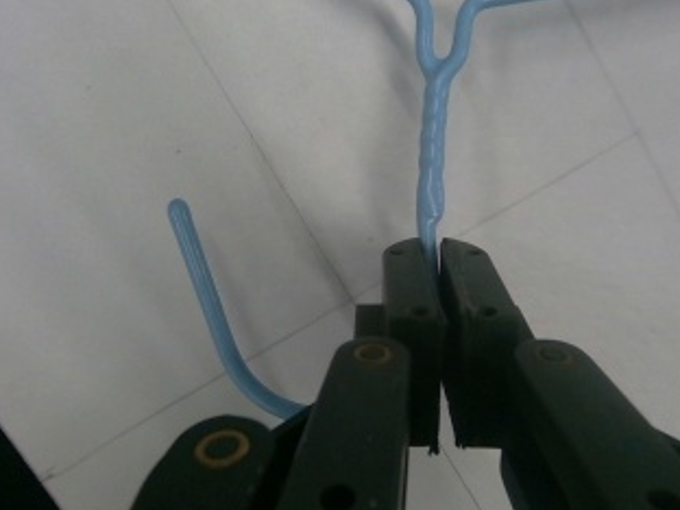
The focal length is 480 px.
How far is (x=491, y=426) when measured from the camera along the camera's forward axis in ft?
0.241

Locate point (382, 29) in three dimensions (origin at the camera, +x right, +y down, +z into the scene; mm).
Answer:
(12, -62, 129)

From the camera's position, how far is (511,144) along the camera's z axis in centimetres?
13.0

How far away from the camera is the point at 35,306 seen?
0.147 meters

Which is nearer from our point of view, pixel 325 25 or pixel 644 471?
pixel 644 471

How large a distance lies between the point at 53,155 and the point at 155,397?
75 mm

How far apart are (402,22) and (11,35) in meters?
0.107

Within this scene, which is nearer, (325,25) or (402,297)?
(402,297)

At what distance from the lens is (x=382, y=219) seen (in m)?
0.135

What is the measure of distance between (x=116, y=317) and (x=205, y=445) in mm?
102

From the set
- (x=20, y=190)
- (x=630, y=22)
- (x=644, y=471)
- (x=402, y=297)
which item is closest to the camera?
(x=644, y=471)

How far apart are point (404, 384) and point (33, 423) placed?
13.8 cm

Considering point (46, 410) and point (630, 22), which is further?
point (46, 410)

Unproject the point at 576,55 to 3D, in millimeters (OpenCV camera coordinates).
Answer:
(66, -56, 125)

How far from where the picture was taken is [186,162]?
0.453 feet

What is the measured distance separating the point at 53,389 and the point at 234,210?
0.077 metres

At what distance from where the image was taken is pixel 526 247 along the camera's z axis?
133 mm

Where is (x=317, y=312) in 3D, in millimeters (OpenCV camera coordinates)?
(-6, 17, 140)

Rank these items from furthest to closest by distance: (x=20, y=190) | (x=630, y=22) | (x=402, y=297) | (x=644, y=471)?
(x=20, y=190), (x=630, y=22), (x=402, y=297), (x=644, y=471)

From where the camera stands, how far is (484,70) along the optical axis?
5.04 inches

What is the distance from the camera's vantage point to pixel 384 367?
0.066 metres

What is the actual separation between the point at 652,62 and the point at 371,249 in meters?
0.095

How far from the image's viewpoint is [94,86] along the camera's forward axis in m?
0.138
